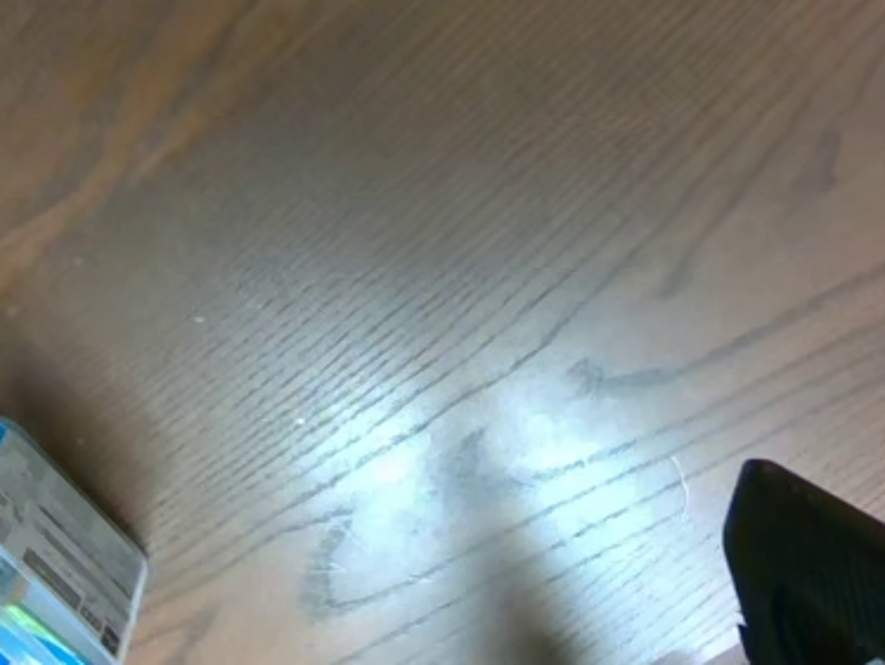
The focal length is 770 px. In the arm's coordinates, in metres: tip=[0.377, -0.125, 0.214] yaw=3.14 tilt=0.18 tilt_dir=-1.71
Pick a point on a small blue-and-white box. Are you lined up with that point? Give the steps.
Small blue-and-white box: at (48, 552)
Going straight down, the gripper lands at: (335, 184)
Offset right in the picture ≈ -0.117 m
Offset up in the picture ≈ -0.145 m
Picture right, in the arm's axes = (cos(yaw), sin(yaw)) = (cos(3.14), sin(3.14)) = (-1.000, 0.002)
Picture up, in the arm's axes = (-sin(yaw), cos(yaw)) = (-0.002, -1.000)
Move = offset right × picture right + offset up × picture up = -0.117 × (-1.000, 0.002) + (-0.145) × (-0.002, -1.000) = (0.117, 0.145) m
New position = tip + move = (0.377, -0.125) + (0.117, 0.145) = (0.494, 0.020) m
Length of the move = √(0.117² + 0.145²) = 0.186 m
Lined up (within 0.02 m)? 0.186 ≥ 0.02, so no
